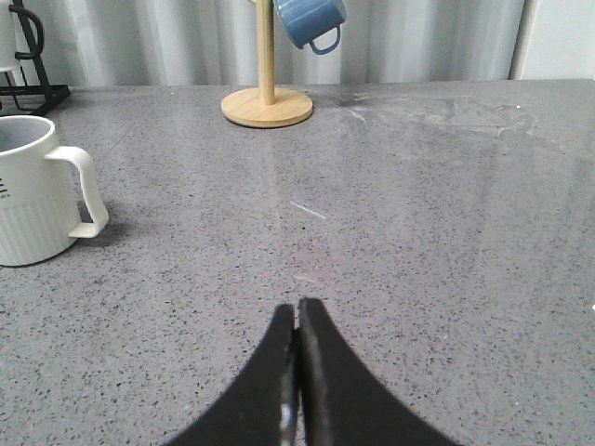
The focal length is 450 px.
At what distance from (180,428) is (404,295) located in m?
0.16

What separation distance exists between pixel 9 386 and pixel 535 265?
352 millimetres

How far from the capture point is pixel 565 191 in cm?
42.8

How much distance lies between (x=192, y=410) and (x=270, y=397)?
0.19 meters

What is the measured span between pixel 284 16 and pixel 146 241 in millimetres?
308

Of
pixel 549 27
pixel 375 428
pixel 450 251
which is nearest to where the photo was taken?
pixel 375 428

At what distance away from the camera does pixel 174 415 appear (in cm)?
24.2

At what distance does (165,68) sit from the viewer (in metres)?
0.73

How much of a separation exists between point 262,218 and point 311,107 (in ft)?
0.85

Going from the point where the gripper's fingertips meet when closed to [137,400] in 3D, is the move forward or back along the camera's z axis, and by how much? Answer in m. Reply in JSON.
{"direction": "forward", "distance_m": 0.133}

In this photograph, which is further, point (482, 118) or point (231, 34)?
point (231, 34)

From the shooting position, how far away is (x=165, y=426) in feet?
0.78

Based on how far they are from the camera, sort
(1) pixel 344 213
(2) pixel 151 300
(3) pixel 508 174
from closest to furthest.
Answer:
(2) pixel 151 300 → (1) pixel 344 213 → (3) pixel 508 174

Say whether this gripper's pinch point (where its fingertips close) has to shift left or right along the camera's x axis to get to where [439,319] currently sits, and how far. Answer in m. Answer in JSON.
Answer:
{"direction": "right", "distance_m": 0.088}

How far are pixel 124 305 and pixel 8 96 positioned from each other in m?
0.54

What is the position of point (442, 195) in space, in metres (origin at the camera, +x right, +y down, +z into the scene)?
(0.132, -0.017, 0.427)

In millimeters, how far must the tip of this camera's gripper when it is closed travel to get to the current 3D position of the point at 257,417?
50

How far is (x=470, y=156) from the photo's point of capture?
49.7cm

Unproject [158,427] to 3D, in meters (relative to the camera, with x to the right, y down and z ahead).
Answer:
(-0.073, 0.110, 0.236)

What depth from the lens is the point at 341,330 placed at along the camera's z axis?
28.9 cm

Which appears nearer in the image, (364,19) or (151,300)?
(151,300)

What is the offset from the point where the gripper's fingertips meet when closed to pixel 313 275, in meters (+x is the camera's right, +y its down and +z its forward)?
(0.009, 0.014, 0.217)

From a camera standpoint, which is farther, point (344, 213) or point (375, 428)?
point (344, 213)

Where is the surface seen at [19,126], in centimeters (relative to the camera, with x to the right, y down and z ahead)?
(-21.9, -6.7, 35.8)

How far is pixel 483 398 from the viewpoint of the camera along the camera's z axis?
245 mm

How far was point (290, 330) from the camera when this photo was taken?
9.7cm

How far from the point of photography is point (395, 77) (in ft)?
2.45
